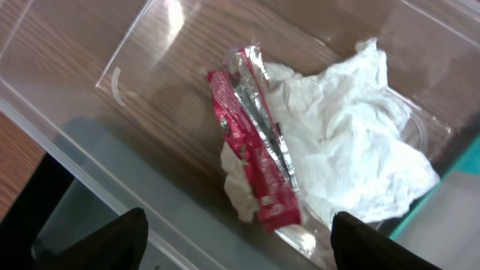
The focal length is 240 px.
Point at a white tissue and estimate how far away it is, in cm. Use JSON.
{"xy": [364, 173], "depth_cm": 17.4}
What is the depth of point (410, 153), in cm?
17.2
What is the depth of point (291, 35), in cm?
21.8
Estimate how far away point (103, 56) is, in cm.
23.8
